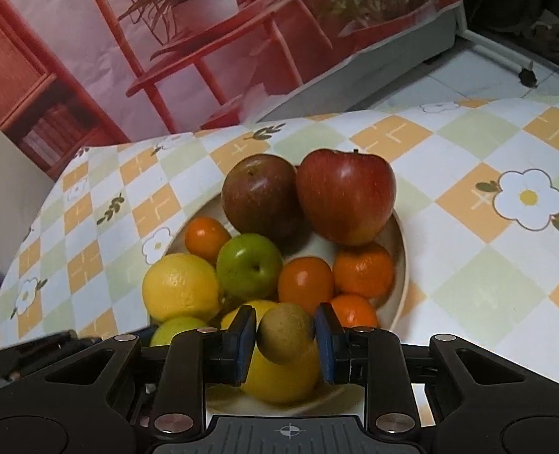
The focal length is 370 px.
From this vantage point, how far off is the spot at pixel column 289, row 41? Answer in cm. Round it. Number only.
81
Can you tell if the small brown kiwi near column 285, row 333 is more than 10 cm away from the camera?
yes
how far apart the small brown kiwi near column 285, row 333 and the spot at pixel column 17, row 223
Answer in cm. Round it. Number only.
133
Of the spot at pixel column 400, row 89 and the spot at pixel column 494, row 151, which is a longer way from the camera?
spot at pixel column 400, row 89
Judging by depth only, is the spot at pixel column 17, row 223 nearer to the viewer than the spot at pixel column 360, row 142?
no
